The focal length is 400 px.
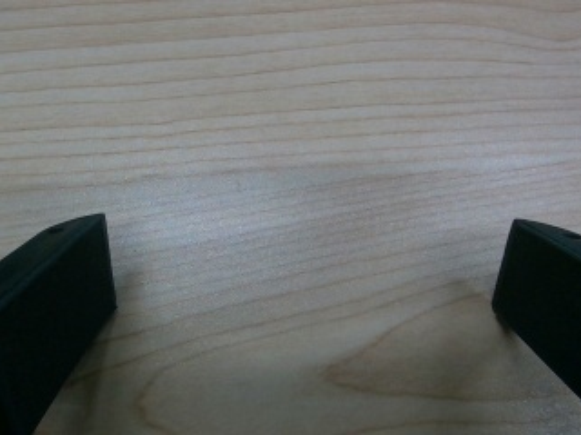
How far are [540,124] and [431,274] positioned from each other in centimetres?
6.4

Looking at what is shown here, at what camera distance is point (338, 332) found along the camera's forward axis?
95mm

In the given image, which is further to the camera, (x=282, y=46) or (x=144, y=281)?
(x=282, y=46)

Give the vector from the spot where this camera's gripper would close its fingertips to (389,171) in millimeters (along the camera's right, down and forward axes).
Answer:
(26, -21, 1)

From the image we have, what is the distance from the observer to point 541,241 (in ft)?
0.250

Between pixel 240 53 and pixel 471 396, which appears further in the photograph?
pixel 240 53

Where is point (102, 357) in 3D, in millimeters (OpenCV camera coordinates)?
(-44, 33, 89)

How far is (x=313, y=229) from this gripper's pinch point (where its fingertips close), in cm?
1.0

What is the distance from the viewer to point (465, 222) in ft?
0.359

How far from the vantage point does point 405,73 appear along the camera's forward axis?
0.131m

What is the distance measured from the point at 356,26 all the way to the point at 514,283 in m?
0.101

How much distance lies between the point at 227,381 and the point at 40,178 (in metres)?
0.077

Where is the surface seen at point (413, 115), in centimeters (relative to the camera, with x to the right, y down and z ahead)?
(3.8, -3.2, 12.4)

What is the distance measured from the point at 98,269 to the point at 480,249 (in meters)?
0.093

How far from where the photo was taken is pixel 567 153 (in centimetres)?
12.1

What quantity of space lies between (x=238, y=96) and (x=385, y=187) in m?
0.053

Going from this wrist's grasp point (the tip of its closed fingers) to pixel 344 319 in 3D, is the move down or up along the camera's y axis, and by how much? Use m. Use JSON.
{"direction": "down", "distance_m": 0.017}

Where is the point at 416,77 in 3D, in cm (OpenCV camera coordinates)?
(4.1, -4.6, 13.1)

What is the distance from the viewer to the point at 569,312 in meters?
0.072

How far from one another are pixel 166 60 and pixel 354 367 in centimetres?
11.0

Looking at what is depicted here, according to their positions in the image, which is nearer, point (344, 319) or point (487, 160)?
point (344, 319)

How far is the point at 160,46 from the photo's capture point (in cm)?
13.2

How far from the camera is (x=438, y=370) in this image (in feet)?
0.304

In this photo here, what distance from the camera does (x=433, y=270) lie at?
10.3 cm

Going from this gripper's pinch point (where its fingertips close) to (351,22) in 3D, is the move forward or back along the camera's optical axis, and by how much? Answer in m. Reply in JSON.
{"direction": "forward", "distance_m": 0.027}
